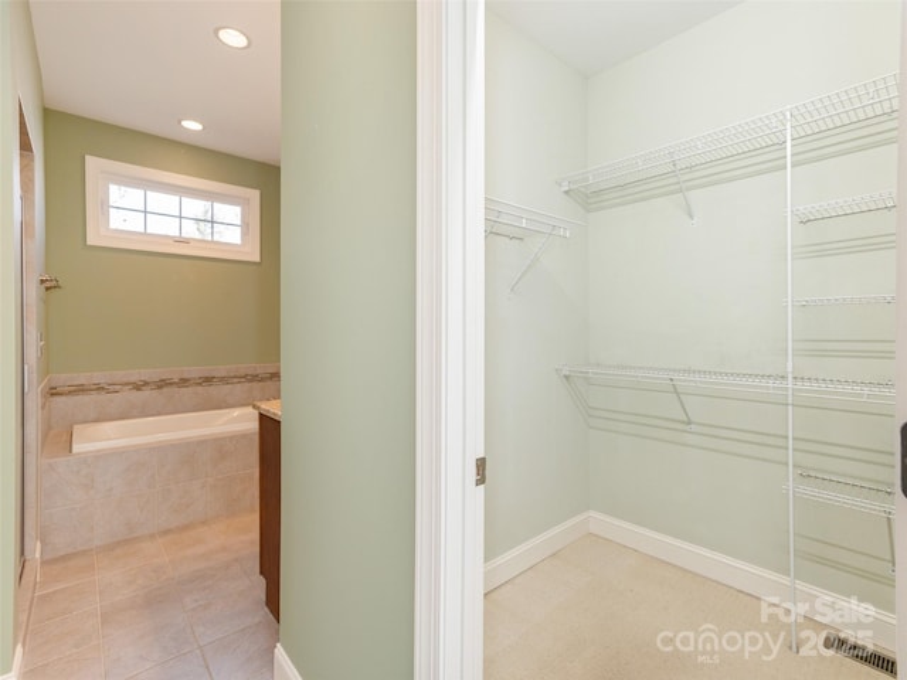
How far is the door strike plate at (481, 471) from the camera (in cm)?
92.4
